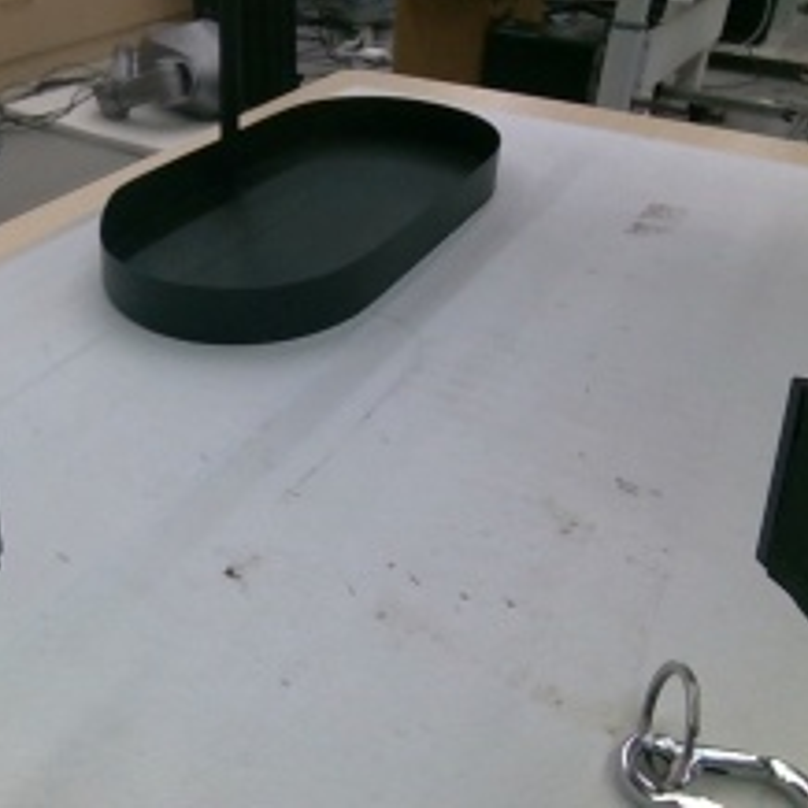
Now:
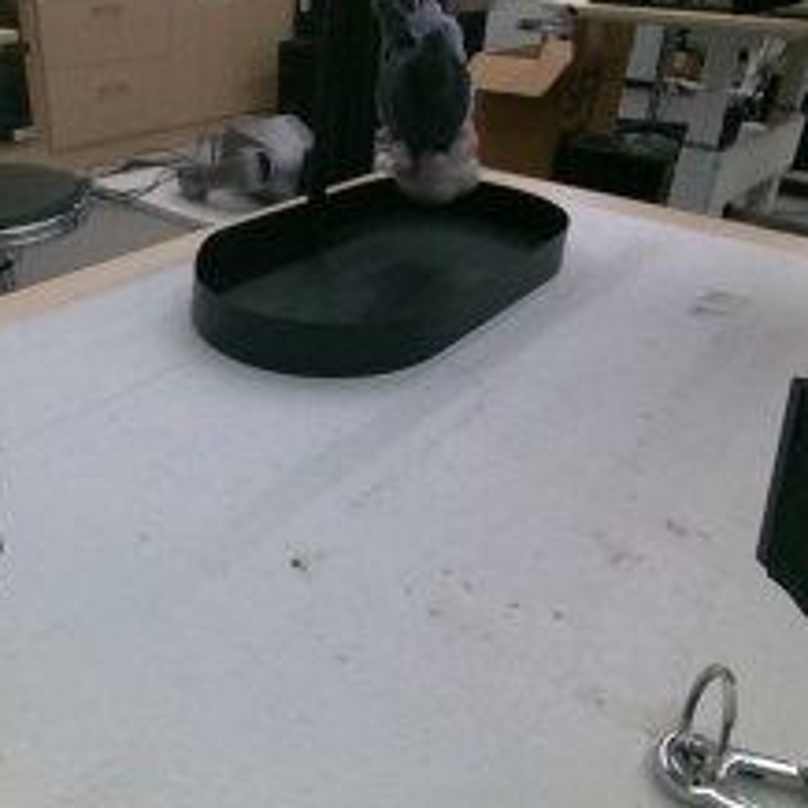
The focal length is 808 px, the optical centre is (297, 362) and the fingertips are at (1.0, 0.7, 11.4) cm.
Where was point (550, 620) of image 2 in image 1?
[501, 610]
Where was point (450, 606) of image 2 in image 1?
[396, 604]
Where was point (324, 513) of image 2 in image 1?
[258, 508]
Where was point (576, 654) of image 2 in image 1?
[530, 647]
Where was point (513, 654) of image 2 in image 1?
[465, 654]
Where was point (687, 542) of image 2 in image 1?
[639, 503]
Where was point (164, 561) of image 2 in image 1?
[87, 585]
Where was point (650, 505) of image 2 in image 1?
[599, 463]
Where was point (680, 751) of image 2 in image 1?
[643, 753]
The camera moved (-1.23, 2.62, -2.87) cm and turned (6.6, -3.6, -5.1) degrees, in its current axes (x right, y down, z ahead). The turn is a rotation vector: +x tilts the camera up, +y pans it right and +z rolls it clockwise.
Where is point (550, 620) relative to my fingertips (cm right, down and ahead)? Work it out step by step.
In image 1: (501, 610)
Lens distortion: small
Without the rotation = (501, 610) rotated by (-6.6, 3.6, 5.1) degrees = (538, 743)
Parallax in y = 743 − 620 = 123 px
Pixels from centre = 743 − 362 = 381 px
Depth = (focal length × move down − pixels from centre × move ahead) ÷ parallax = (808 × 2.62 − 381 × (-2.87)) ÷ 123 = (2116.96 − (-1093.47)) ÷ 123 = 3210.43 ÷ 123 = 26.1 cm
Right of the camera = (x − centre x) × depth ÷ focal length = (550 − 297) × 26.1 ÷ 808 = 8.2 cm
Down from the camera = (y − centre y) × depth ÷ focal length = (620 − 362) × 26.1 ÷ 808 = 8.3 cm
From the fingertips = (right, down, depth) − fingertips = (8.2, 8.3, 26.1) − (1.0, 0.7, 11.4) = (7.2, 7.6, 14.7) cm
Between the fingers? no
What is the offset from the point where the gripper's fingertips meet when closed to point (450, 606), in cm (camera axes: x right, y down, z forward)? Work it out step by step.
In image 1: (396, 604)
Lens distortion: small
Without the rotation = (396, 604) rotated by (-6.6, 3.6, 5.1) degrees = (426, 723)
Parallax in y = 723 − 606 = 117 px
Pixels from centre = 723 − 362 = 361 px
Depth = (focal length × move down − pixels from centre × move ahead) ÷ parallax = (808 × 2.62 − 361 × (-2.87)) ÷ 117 = (2116.96 − (-1036.07)) ÷ 117 = 3153.03 ÷ 117 = 26.9 cm
Right of the camera = (x − centre x) × depth ÷ focal length = (450 − 297) × 26.9 ÷ 808 = 5.1 cm
Down from the camera = (y − centre y) × depth ÷ focal length = (606 − 362) × 26.9 ÷ 808 = 8.1 cm
From the fingertips = (right, down, depth) − fingertips = (5.1, 8.1, 26.9) − (1.0, 0.7, 11.4) = (4.1, 7.4, 15.5) cm
Between the fingers? no
